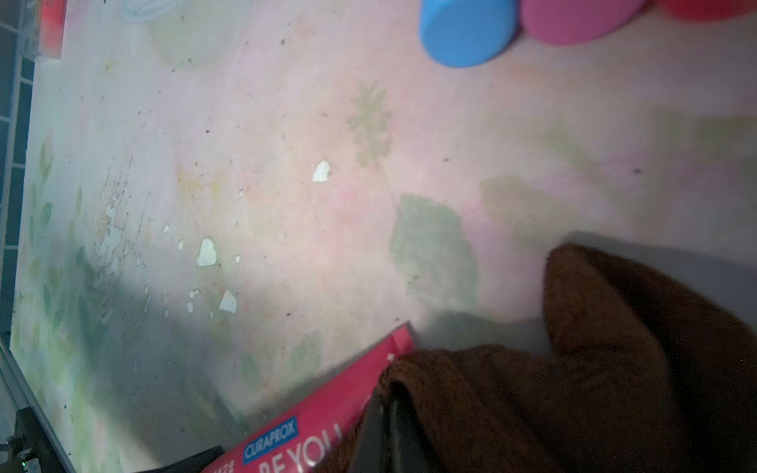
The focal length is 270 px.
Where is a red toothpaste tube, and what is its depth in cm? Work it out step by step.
Pixel: (288, 447)
Opposite edges: (304, 399), (336, 444)
Span in the image = sqrt((336 - 304)**2 + (444 - 399)**2) = 55 px
Physical span ~ 2.3 cm
Distance from the camera = focal length * physical span / span in the image = 270 * 2.3 / 55 = 11.3 cm
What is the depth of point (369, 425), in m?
0.07
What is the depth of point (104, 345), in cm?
24.9
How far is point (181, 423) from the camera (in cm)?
18.3
